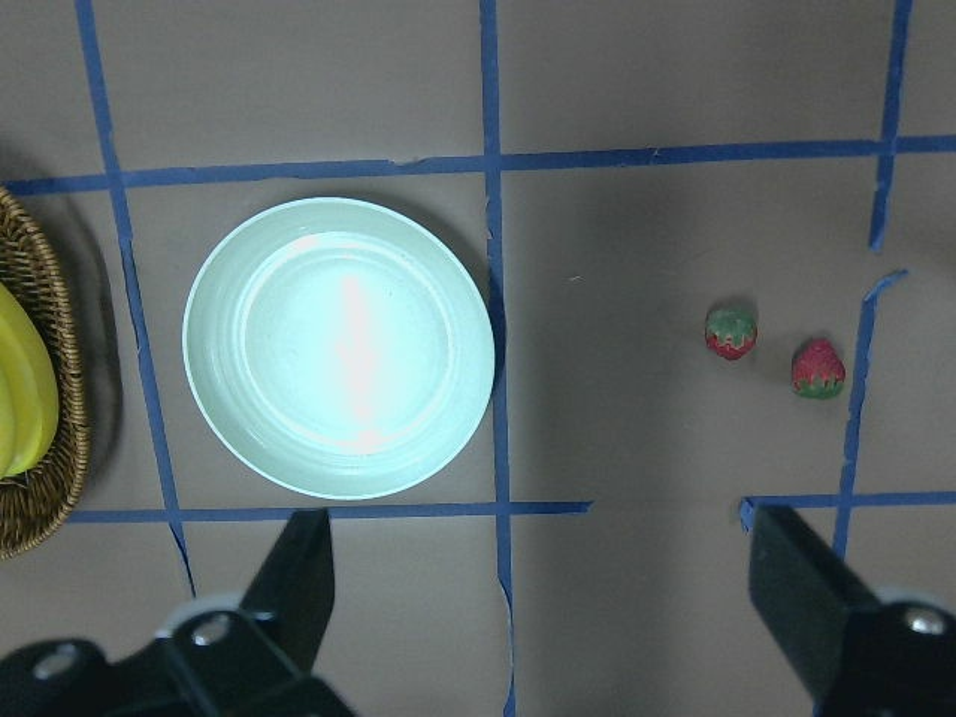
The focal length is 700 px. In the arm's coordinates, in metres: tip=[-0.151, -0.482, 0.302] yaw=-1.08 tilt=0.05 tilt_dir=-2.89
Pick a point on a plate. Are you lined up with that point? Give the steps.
Plate: pixel (339, 344)
Going straight down, the gripper lands at: (523, 296)
Error right in the picture ≈ -0.121 m
Error up in the picture ≈ -0.029 m
Picture right, in the arm's axes = (cos(yaw), sin(yaw)) = (cos(-1.08), sin(-1.08)) = (0.471, -0.882)
Picture up, in the arm's axes = (-sin(yaw), cos(yaw)) = (0.882, 0.471)
Move = error right × picture right + error up × picture up = -0.121 × (0.471, -0.882) + (-0.029) × (0.882, 0.471) = (-0.083, 0.093) m
Goal = tip + move = (-0.151, -0.482) + (-0.083, 0.093) = (-0.234, -0.389) m
Distance to move = √((-0.083)² + 0.093²) = 0.125 m
Lined up (within 0.02 m)? 0.125 ≥ 0.02, so no
